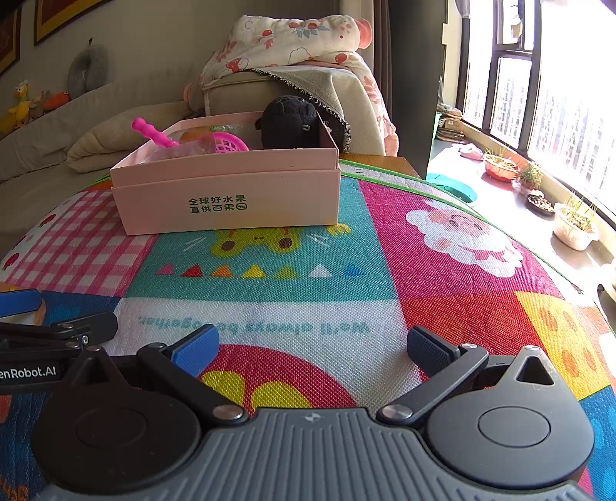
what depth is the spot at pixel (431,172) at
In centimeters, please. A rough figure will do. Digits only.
188
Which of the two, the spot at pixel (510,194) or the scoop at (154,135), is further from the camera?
spot at pixel (510,194)
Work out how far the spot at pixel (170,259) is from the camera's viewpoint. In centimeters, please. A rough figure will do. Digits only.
21
